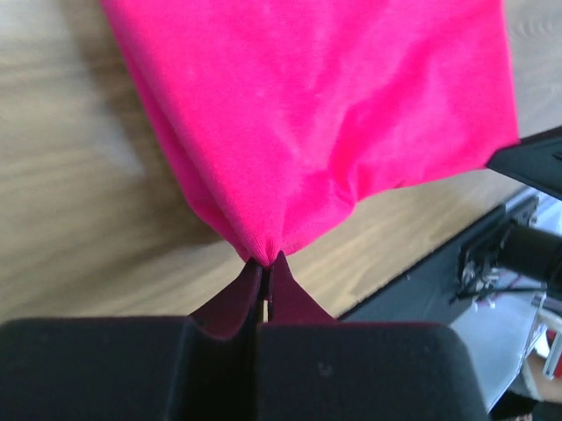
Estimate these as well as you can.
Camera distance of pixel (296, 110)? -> Around 6.7 inches
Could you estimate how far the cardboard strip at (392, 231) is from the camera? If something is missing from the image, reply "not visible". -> not visible
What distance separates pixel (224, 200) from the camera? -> Around 5.6 inches
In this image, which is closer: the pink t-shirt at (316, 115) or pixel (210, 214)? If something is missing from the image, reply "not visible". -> Pixel (210, 214)
